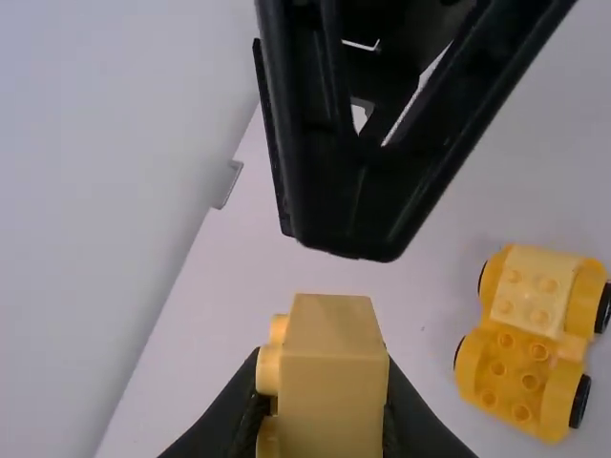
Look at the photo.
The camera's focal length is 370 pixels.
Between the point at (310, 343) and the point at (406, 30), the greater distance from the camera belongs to the point at (406, 30).
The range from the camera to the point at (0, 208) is 14.2 inches.
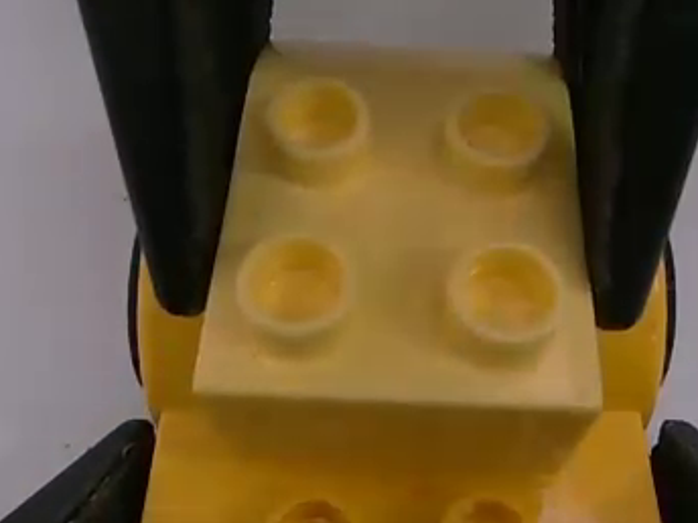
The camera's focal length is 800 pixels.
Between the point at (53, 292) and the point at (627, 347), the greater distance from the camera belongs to the point at (53, 292).
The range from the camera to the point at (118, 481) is 3.3 inches.
